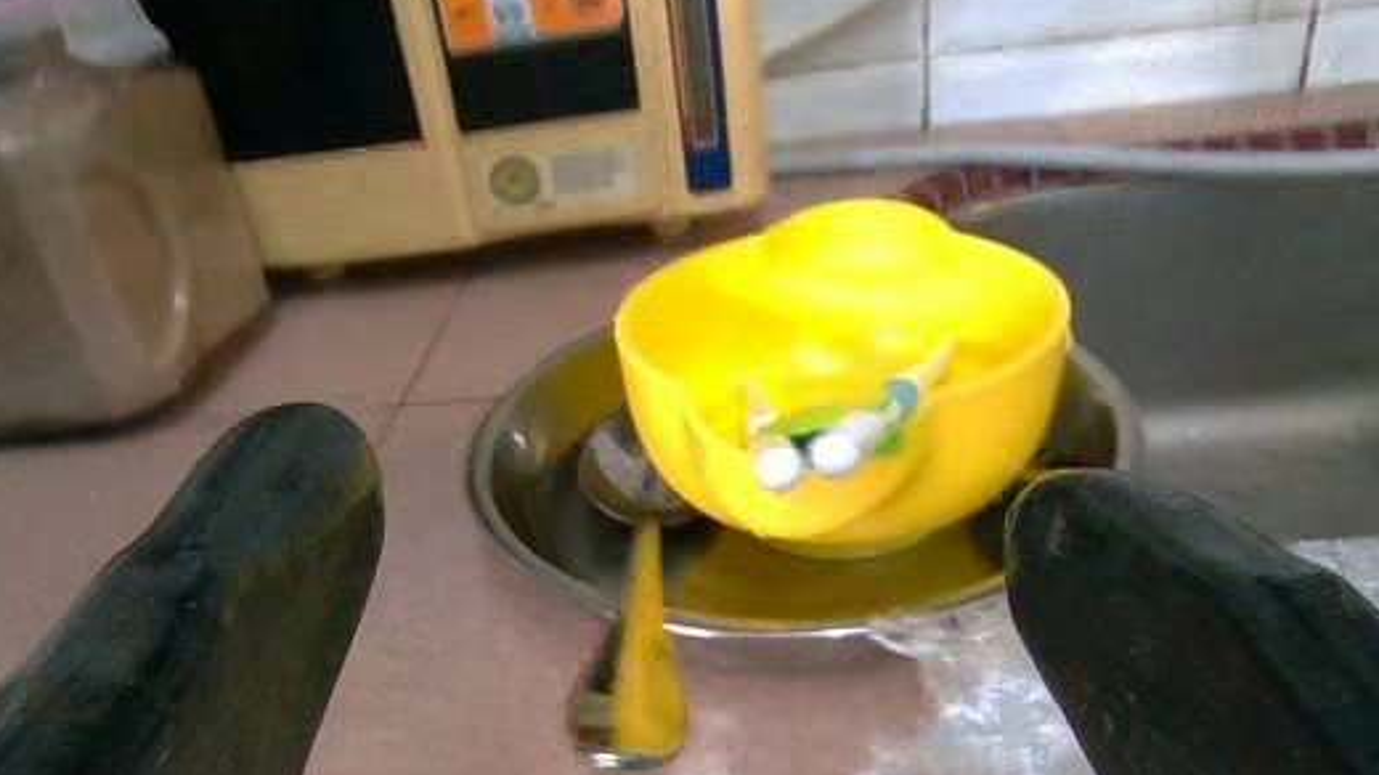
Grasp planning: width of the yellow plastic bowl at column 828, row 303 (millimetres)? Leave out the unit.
105

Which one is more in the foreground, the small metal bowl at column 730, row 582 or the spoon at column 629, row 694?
spoon

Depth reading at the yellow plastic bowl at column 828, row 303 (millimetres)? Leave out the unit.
314

